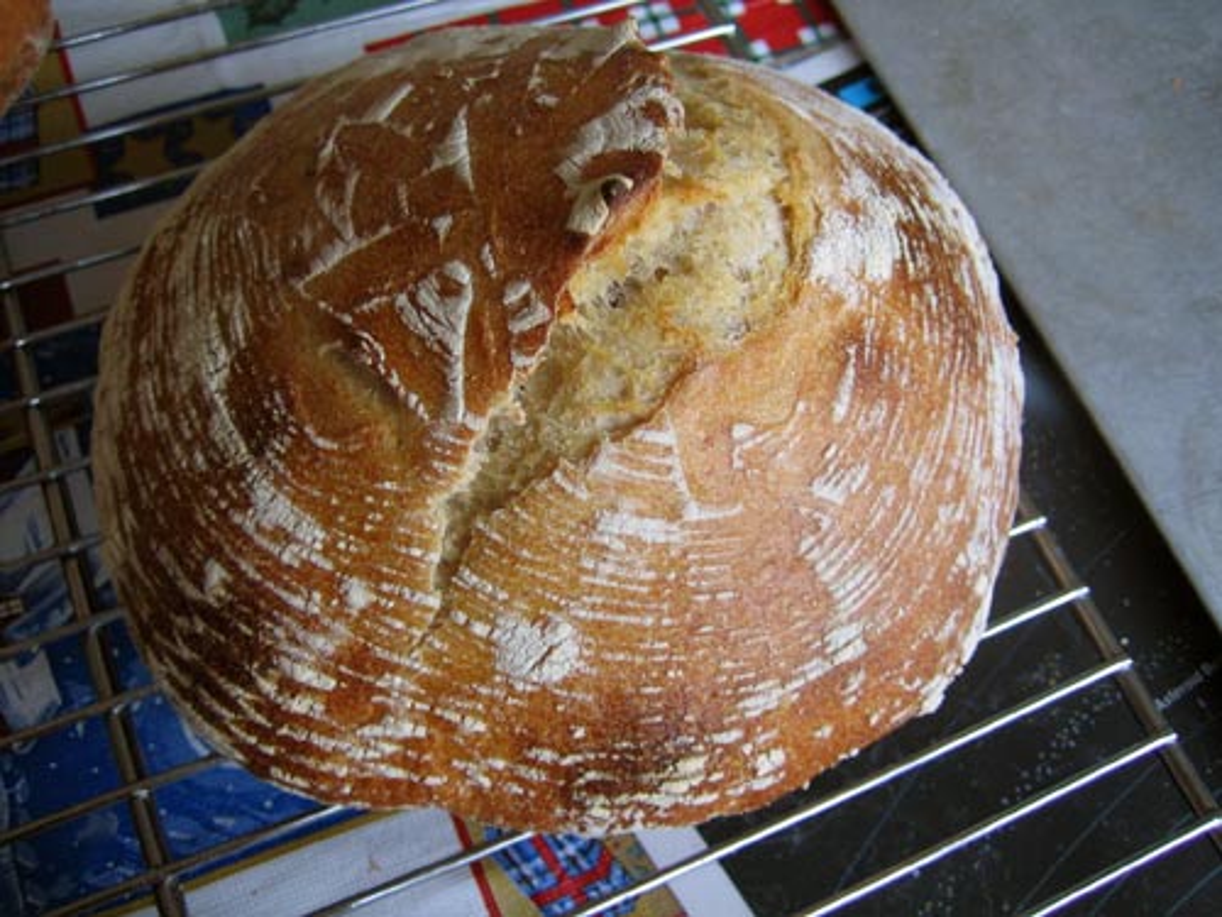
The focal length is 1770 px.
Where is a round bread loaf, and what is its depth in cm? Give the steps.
Location: (556, 438)
Endpoints: (94, 453), (1017, 409)
Size in pixels = sqrt((1017 - 94)**2 + (453 - 409)**2) = 924 px
Physical size ~ 22.5 cm
Distance = focal length * physical size / size in pixels = 1770 * 22.5 / 924 = 43.1 cm
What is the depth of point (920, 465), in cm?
44.3
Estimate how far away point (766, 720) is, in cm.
43.5
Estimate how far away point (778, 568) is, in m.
0.43
